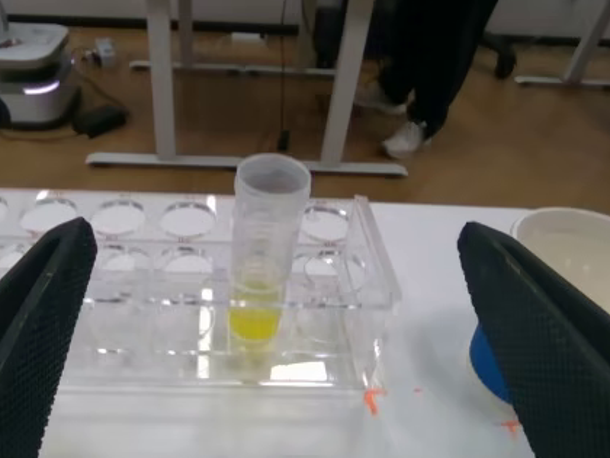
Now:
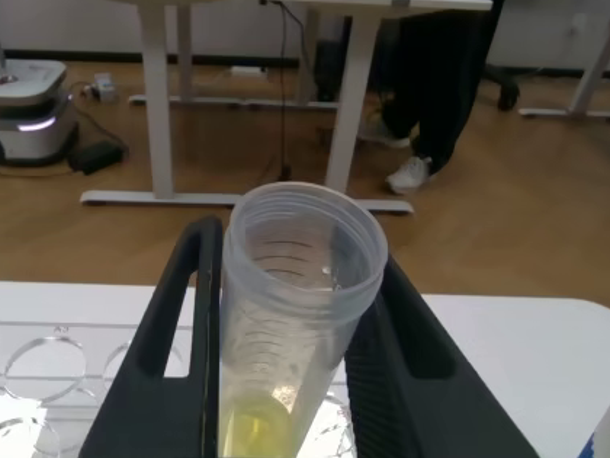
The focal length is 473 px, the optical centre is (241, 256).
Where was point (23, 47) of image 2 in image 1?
[27, 12]
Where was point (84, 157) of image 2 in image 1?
[88, 121]
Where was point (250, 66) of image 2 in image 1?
[249, 32]
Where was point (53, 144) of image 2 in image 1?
[57, 108]
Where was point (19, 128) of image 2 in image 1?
[24, 92]
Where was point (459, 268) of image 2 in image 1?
hidden
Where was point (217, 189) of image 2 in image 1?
[218, 152]
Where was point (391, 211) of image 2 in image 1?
[385, 174]
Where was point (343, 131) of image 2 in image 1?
[340, 98]
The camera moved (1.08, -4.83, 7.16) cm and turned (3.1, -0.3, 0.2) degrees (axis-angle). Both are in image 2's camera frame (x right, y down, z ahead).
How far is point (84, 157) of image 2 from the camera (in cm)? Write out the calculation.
Match in image 1: (88, 121)
Lens distortion: small
Without the rotation = (88, 121) rotated by (-3.1, 0.3, -0.2) degrees = (92, 149)
Shift in x = 92 − 84 = 8 px, too small to triangulate
Depth ≈ 182.0 cm
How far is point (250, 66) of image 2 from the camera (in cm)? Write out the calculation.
Match in image 1: (249, 32)
Lens distortion: small
Without the rotation = (249, 32) rotated by (-3.1, 0.3, -0.2) degrees = (251, 63)
Shift in y = 63 − 66 = -3 px, too small to triangulate
Depth ≈ 293.6 cm
